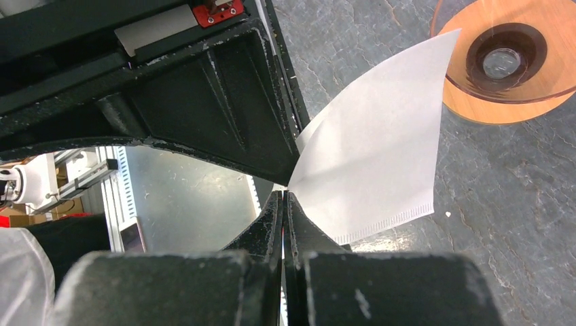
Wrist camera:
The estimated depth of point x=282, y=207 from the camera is 121 millimetres.
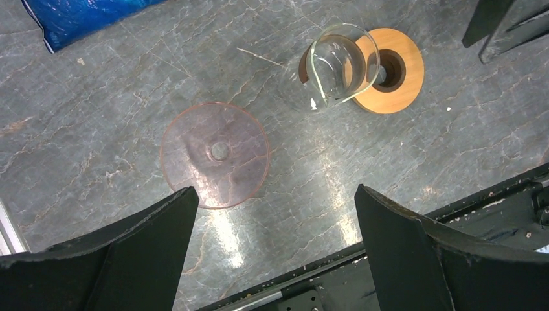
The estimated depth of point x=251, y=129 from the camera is 399 millimetres.
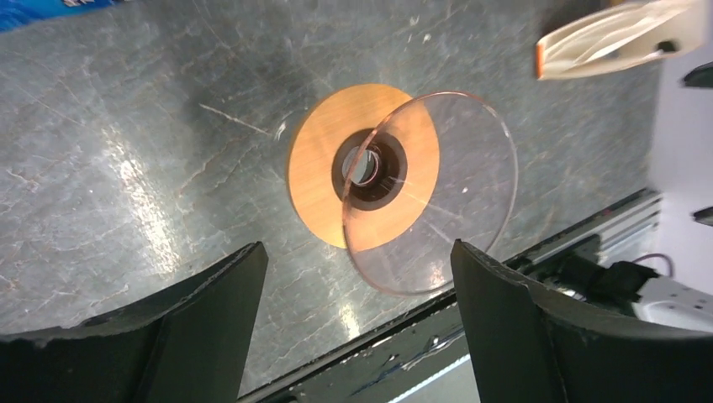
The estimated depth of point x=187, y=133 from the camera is 331 millimetres.
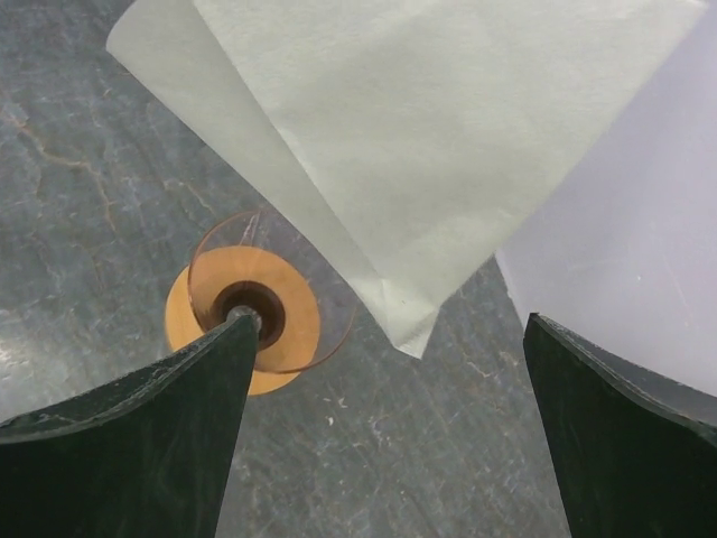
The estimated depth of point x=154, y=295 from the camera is 503 millimetres.
